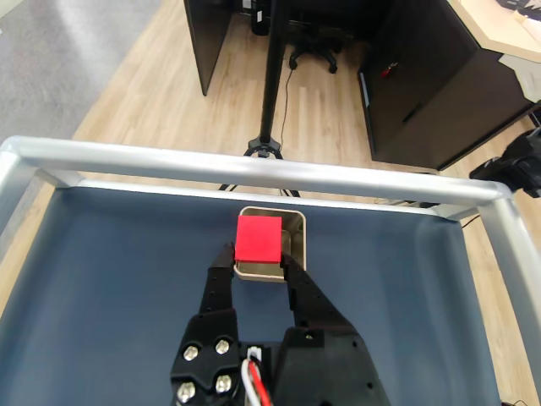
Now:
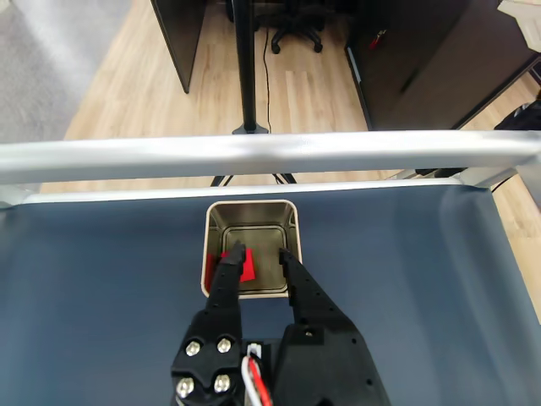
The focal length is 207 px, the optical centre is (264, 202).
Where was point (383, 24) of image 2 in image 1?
[395, 57]
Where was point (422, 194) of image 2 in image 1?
[404, 220]
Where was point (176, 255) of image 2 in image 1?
[200, 245]
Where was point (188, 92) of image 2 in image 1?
[205, 95]
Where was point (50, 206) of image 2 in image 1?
[100, 192]
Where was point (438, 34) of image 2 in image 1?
[443, 75]
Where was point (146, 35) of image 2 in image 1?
[172, 35]
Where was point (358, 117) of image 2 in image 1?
[362, 138]
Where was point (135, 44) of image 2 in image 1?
[160, 42]
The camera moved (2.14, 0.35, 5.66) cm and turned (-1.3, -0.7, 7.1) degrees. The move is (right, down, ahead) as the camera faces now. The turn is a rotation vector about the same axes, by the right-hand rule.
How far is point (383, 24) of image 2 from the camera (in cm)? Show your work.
Same point in image 1: (395, 57)
Lens distortion: small
Corrected for the turn = (395, 57) rotated by (1.3, 0.7, -7.1) degrees = (381, 33)
Disparity in y = 33 - 24 = 9 px, too small to triangulate
Depth by eye ≈ 102.6 cm
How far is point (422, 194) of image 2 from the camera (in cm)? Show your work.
Same point in image 1: (404, 220)
Lens distortion: small
Corrected for the turn = (404, 220) rotated by (1.3, 0.7, -7.1) degrees = (408, 198)
Disparity in x = 408 - 422 = -14 px
Pixels from centre = 408 - 264 = 144 px
Depth = (focal length * move right - pixels from centre * move ahead) / disparity = (207 * 2.14 - 144 * 5.66) / (-14) = (442.98 - 815.04) / (-14) = -372.06 / (-14) = 26.6 cm
